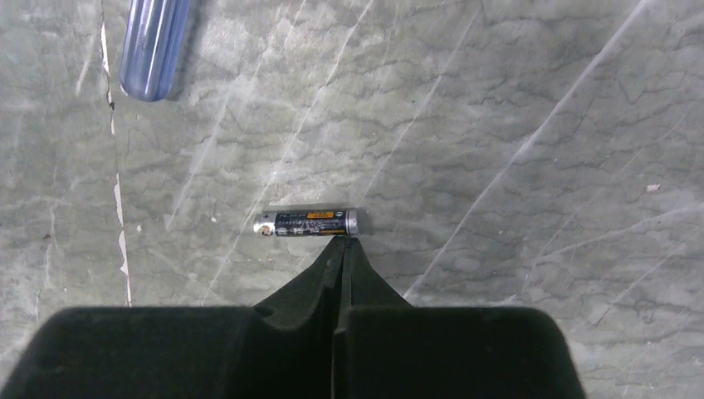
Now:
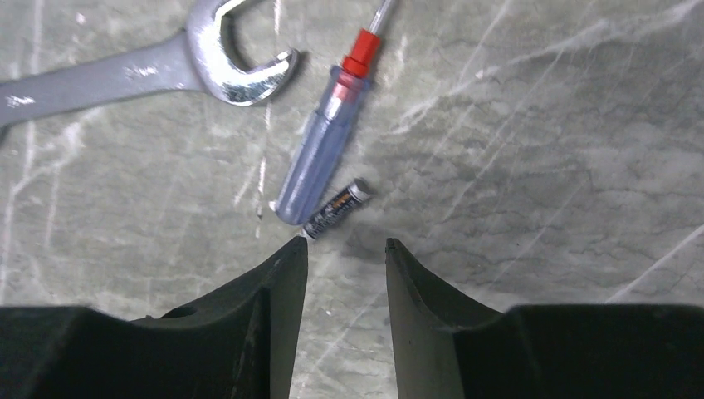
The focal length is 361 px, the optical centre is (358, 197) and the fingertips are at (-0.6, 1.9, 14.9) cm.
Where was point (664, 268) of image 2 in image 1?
[565, 111]
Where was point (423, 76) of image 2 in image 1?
out of view
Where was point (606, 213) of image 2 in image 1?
[502, 50]
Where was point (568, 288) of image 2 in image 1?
[471, 148]
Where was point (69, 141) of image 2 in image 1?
out of view
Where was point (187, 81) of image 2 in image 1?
out of view
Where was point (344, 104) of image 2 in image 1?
out of view
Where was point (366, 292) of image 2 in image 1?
[252, 186]
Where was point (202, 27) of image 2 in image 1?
out of view
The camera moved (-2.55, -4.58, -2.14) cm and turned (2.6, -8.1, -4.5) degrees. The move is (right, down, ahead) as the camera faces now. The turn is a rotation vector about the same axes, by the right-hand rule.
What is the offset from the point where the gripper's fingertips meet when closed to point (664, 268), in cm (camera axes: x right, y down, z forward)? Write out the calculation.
Same point in image 1: (565, 111)
Lens distortion: small
Without the rotation = (565, 111) rotated by (-2.6, 8.1, 4.5) degrees = (643, 140)
Parallax in y = 140 - 268 = -128 px
Pixels from centre = 140 - 197 = -57 px
Depth = (focal length * move down - pixels from centre * move ahead) / parallax = (361 * (-4.58) - (-57) * (-2.14)) / (-128) = (-1653.38 - 121.98) / (-128) = -1775.36 / (-128) = 13.9 cm
Right of the camera ≈ 12.0 cm
Down from the camera ≈ 2.8 cm
Offset = (right, down, depth) - fingertips = (12.0, 2.8, 13.9) - (-0.6, 1.9, 14.9) = (12.6, 0.9, -1.0) cm
Between the fingers? no
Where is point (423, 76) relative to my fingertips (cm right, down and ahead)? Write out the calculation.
Same point in image 1: out of view, so can't triangulate
Estimated depth ≈ 13.9 cm
Right of the camera = (x - centre x) * depth / focal length = (423 - 358) * 13.9 / 361 = 2.5 cm
Down from the camera = (y - centre y) * depth / focal length = (76 - 197) * 13.9 / 361 = -4.7 cm
Offset = (right, down, depth) - fingertips = (2.5, -4.7, 13.9) - (-0.6, 1.9, 14.9) = (3.1, -6.6, -1.0) cm
Between the fingers? no
